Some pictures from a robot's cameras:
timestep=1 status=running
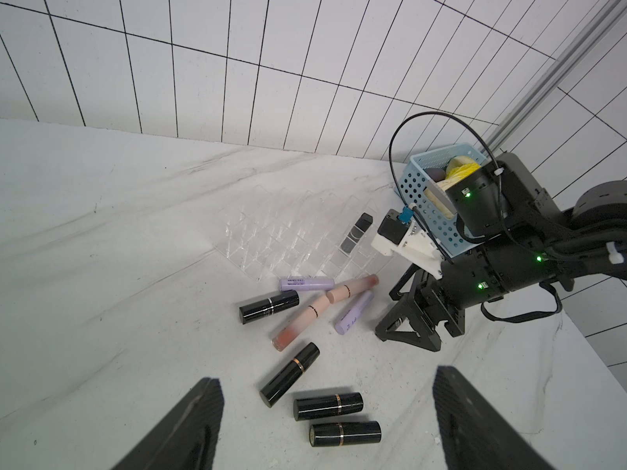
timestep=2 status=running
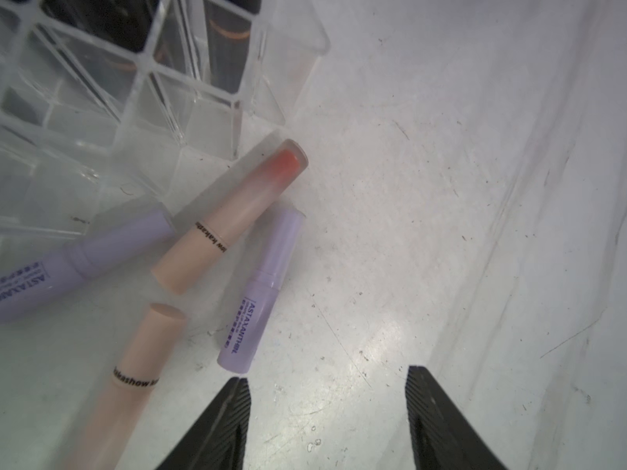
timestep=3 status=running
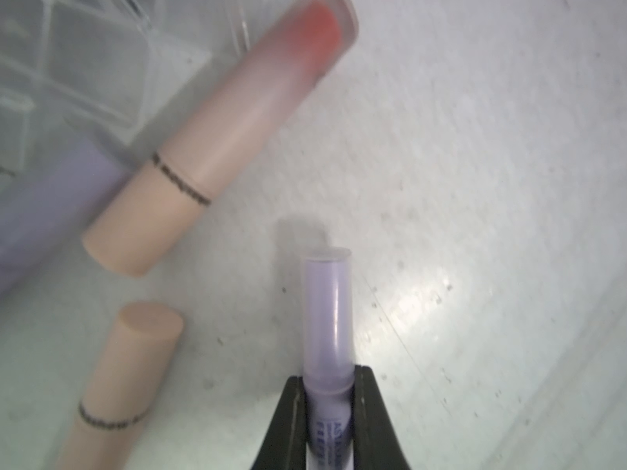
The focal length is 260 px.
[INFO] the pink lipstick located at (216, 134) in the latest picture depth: 69 mm.
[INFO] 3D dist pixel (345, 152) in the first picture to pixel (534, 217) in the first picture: 457 mm.
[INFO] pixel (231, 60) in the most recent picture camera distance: 76 mm.
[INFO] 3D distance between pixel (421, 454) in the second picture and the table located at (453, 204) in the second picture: 150 mm.
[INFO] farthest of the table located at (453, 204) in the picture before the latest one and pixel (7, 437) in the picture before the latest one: The table located at (453, 204) in the picture before the latest one.
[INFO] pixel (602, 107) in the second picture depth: 249 mm.
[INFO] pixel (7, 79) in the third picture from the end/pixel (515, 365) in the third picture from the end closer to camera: Pixel (7, 79) in the third picture from the end.
